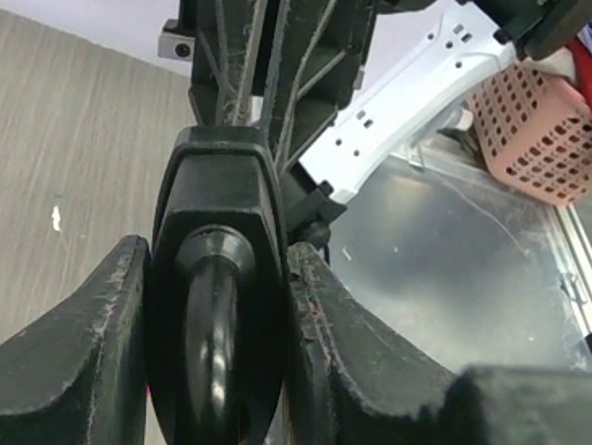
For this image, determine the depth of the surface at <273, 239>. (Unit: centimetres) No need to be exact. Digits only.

12

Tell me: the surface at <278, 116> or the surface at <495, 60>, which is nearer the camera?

surface at <278, 116>

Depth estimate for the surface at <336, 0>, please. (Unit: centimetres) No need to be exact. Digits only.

21

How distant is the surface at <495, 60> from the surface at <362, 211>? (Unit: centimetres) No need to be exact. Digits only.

33

